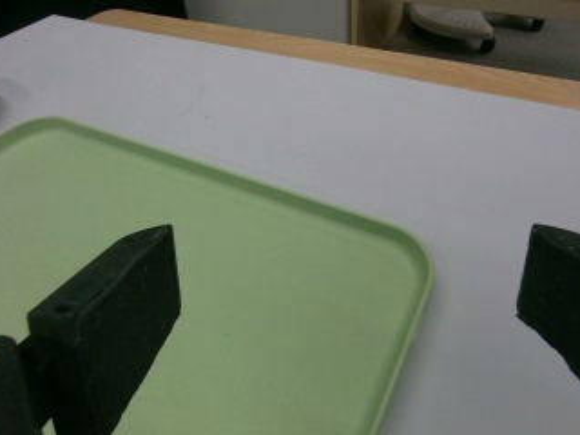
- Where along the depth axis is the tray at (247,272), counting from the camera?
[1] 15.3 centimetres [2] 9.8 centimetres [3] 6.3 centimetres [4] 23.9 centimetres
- 4
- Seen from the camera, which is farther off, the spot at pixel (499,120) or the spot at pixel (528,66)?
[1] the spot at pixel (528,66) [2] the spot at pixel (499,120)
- 1
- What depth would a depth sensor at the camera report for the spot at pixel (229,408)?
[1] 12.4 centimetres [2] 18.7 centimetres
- 2
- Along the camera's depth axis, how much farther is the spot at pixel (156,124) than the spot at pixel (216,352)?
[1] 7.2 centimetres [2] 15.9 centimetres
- 2
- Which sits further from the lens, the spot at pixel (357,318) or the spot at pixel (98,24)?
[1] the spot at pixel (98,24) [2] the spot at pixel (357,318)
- 1
